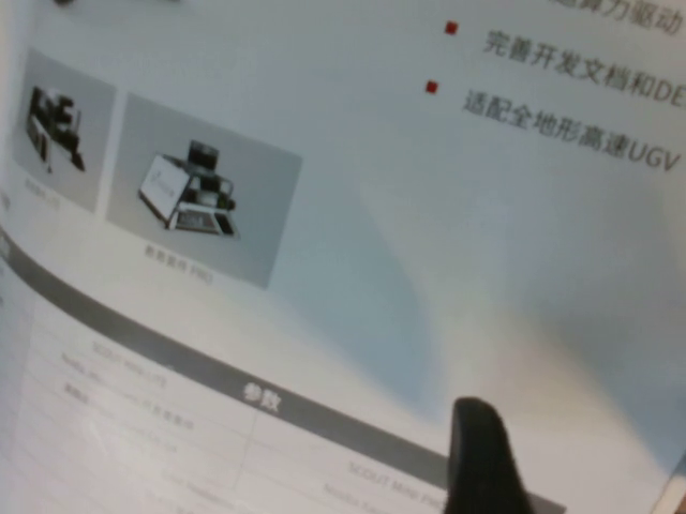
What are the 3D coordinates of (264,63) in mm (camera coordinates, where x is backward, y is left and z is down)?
(-143, 17, -45)

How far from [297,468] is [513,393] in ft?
0.183

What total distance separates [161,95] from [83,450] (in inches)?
4.01

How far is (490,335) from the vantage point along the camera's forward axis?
0.138 metres

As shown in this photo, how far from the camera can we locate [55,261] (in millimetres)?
177

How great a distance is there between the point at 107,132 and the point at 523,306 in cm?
10.8

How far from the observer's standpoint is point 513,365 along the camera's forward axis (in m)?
0.137

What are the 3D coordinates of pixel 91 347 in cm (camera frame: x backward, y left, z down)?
(-17.6, 6.7, 2.1)

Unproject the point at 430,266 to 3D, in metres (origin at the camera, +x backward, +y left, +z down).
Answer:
(-0.138, -0.019, -0.001)

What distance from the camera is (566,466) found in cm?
13.9

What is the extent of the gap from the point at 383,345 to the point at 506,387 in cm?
2.8

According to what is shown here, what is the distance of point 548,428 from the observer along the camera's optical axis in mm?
139

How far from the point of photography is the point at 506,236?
132 mm

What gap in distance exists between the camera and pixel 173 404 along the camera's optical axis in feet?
0.552

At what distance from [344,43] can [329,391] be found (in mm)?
77

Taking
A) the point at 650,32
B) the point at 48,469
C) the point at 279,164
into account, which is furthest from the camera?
the point at 48,469

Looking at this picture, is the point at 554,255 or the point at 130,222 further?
the point at 130,222

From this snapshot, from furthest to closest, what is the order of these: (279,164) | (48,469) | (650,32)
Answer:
(48,469)
(279,164)
(650,32)

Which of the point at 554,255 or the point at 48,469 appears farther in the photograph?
the point at 48,469

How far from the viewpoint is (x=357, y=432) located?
0.151 metres

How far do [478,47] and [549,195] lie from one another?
3.2 cm

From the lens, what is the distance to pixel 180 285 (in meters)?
0.160
